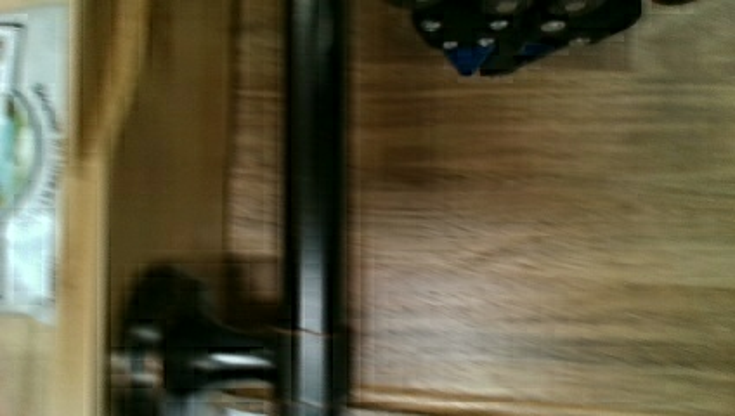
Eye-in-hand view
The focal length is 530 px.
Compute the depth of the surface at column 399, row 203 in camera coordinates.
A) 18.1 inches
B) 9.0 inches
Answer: B
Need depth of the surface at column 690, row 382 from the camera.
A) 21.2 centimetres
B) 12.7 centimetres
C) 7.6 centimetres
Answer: A
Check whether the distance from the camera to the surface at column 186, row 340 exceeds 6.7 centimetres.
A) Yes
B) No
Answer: A
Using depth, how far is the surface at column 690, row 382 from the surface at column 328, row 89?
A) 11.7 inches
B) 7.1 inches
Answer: B
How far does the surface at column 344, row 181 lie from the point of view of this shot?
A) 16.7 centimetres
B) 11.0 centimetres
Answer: A
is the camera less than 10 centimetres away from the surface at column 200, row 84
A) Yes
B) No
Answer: B
